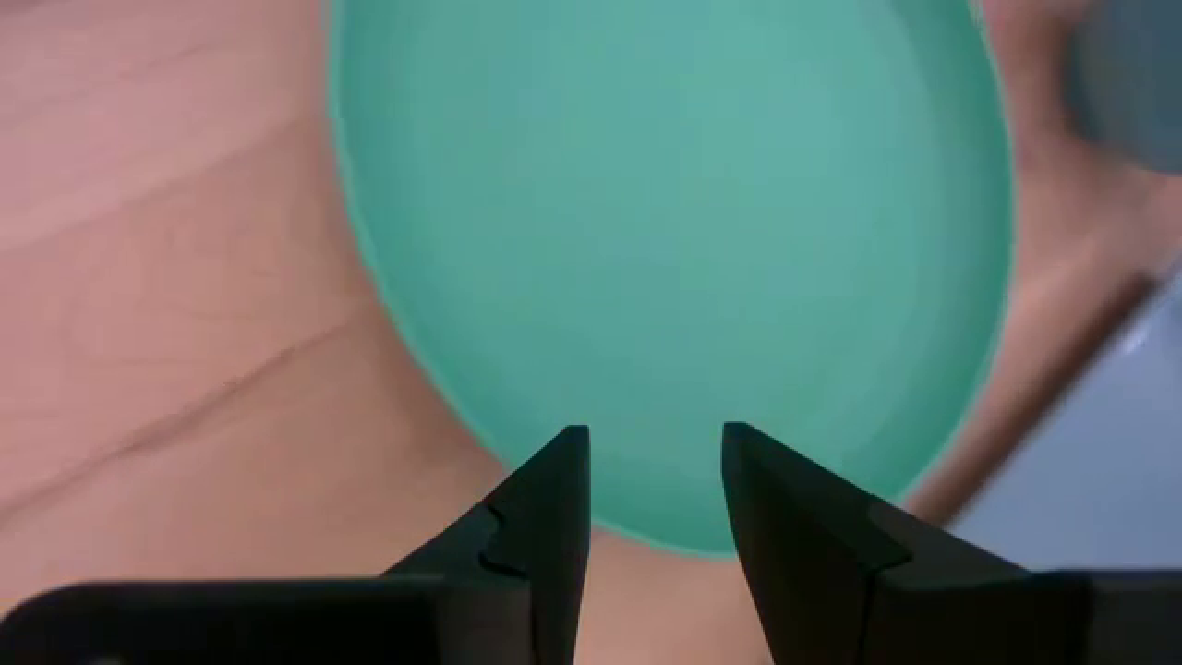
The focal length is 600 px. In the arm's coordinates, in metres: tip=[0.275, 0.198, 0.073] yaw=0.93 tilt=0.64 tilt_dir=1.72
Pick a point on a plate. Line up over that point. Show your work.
Plate: at (678, 196)
Where the gripper would land: (520, 426)
Offset right in the image ≈ 0.058 m
Offset up in the image ≈ 0.077 m
Image right, in the arm's axes = (cos(yaw), sin(yaw)) = (cos(0.93), sin(0.93)) = (0.598, 0.802)
Image up, in the arm's axes = (-sin(yaw), cos(yaw)) = (-0.802, 0.598)
Move = offset right · image right + offset up · image up = 0.058 · (0.598, 0.802) + 0.077 · (-0.802, 0.598) = (-0.027, 0.093) m
Goal = tip + move = (0.275, 0.198) + (-0.027, 0.093) = (0.248, 0.291) m
Length of the move = √((-0.027)² + 0.093²) = 0.097 m
Lined up before moving (within 0.02 m)? 0.097 ≥ 0.02, so no
